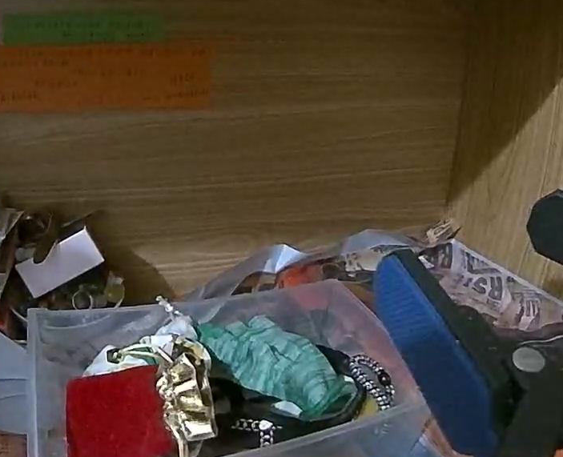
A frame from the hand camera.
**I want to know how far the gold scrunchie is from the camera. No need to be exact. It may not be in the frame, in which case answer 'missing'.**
26 cm

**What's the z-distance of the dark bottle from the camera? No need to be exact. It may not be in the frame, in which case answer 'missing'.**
missing

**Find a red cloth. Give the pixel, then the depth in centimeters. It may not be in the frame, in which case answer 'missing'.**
(112, 422), 26 cm

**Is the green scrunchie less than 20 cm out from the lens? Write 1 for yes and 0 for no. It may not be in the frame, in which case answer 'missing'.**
0

